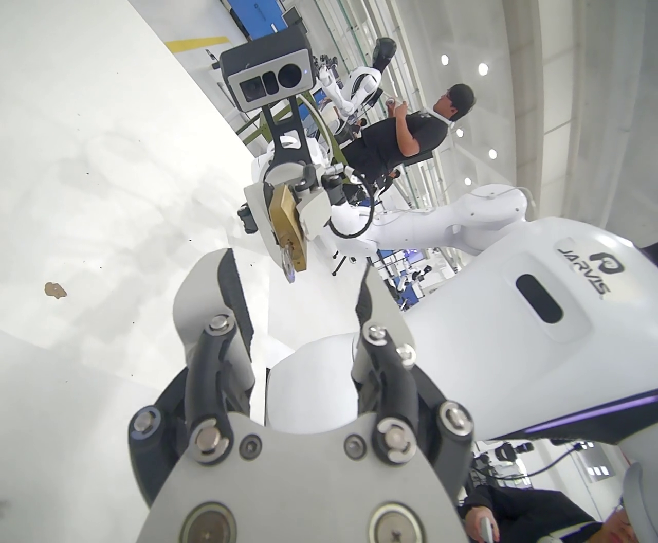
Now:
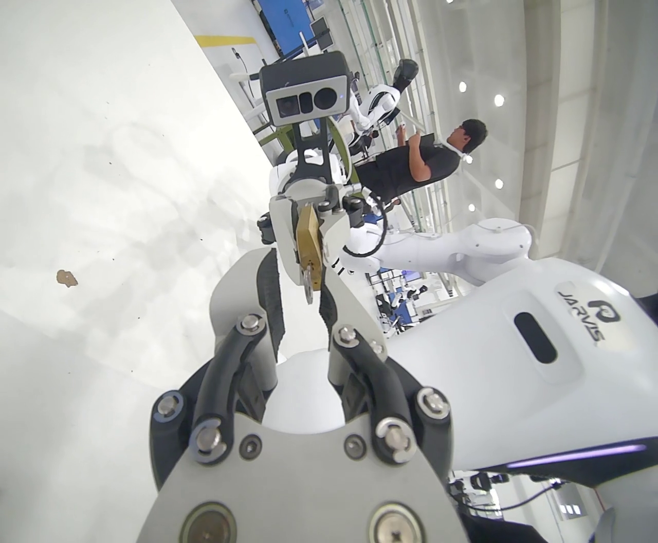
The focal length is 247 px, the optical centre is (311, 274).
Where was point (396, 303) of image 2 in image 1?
[401, 286]
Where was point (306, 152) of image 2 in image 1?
[284, 138]
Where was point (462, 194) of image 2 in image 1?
[457, 169]
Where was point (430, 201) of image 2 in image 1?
[424, 180]
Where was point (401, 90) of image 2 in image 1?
[381, 70]
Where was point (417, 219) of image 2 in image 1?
[414, 200]
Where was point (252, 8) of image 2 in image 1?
[221, 7]
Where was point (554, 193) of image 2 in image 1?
[550, 157]
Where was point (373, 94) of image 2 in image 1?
[354, 77]
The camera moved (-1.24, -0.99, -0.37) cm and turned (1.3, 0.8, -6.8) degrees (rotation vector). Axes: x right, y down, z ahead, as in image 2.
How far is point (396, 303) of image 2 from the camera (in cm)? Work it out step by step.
Match in image 1: (401, 286)
Lens distortion: small
Without the rotation = (401, 286) rotated by (-1.3, -0.8, 6.8) degrees = (395, 302)
Disparity in x = 395 - 396 = -1 px, too small to triangulate
Estimated depth ≈ 514.1 cm
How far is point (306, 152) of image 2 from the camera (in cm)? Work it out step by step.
Match in image 1: (284, 138)
Lens distortion: small
Without the rotation = (284, 138) rotated by (-1.3, -0.8, 6.8) degrees = (297, 143)
Disparity in x = 297 - 306 = -9 px, too small to triangulate
Estimated depth ≈ 26.4 cm
